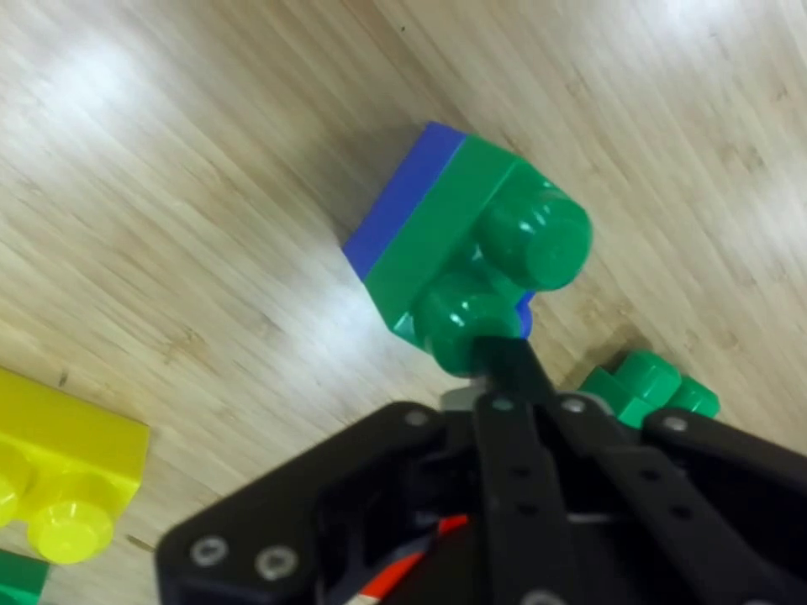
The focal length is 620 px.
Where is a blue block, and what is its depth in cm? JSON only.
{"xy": [441, 139], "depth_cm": 22.1}
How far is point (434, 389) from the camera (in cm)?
29.7
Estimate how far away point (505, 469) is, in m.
0.10
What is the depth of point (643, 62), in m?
0.26
